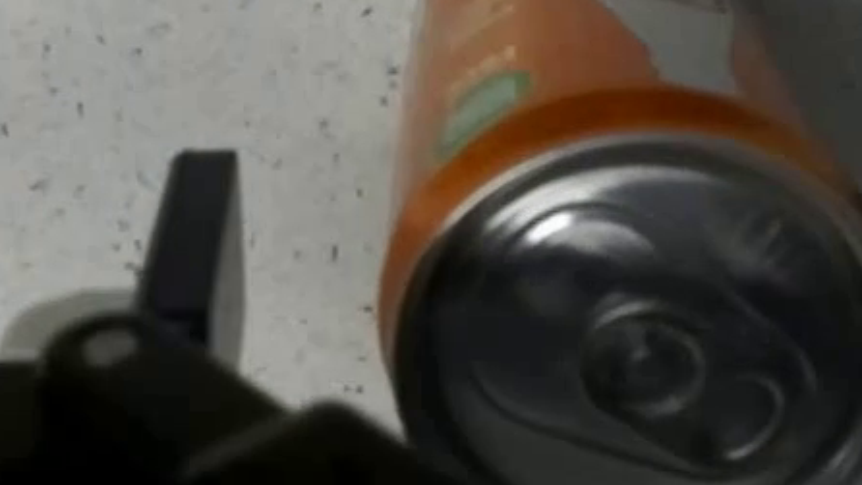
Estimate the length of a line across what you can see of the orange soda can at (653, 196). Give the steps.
Physical span ≈ 4.6 cm
Edges: (393, 219), (851, 179)
Apparent span = sqrt((851 - 393)^2 + (219 - 179)^2) = 460 px
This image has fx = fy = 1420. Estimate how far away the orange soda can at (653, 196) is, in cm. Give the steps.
Depth = focal length * physical span / apparent span = 1420 * 4.6 / 460 = 14.2 cm
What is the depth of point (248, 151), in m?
0.258
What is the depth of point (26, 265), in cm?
26.9
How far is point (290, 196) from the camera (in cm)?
26.1
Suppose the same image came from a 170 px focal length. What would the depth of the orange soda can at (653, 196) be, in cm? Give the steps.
Depth = focal length * physical span / apparent span = 170 * 4.6 / 460 = 1.7 cm
